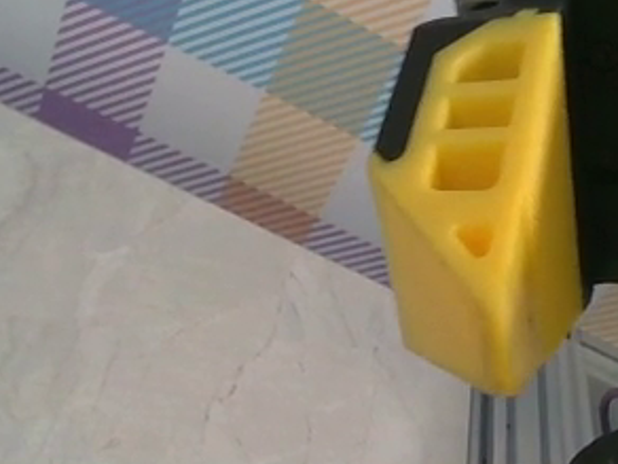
> Depth reading at the point at [564, 240] in millimetres?
137 mm
> Depth reading at the point at [73, 390] in millimetres?
487 mm
> Depth reading at the point at [564, 458] in millimetres?
612 mm
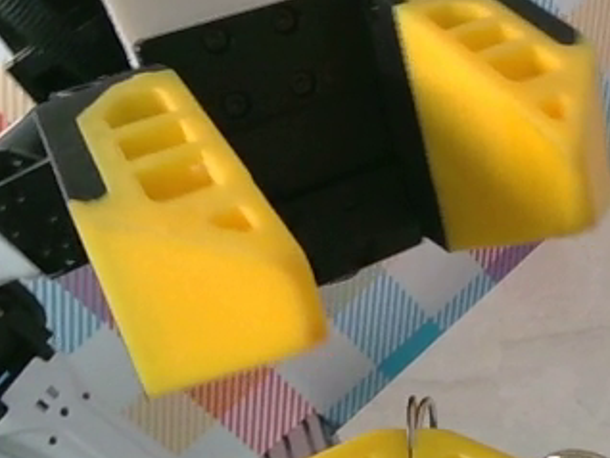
> Depth reading at the point at [576, 366] in millimetres?
651 mm
> Depth reading at the point at [490, 240] in millimetres?
152 mm
> Depth reading at the point at [346, 137] in millimetres?
179 mm
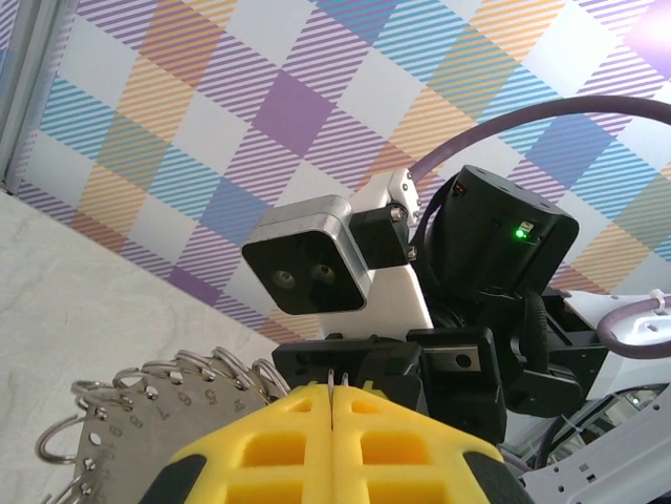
> Depth reading at the point at [585, 137] in millimetres?
572 mm
> Depth reading at the point at [286, 353] in millimetres?
185 mm
> Depth reading at the point at [537, 225] in millimetres?
205 mm
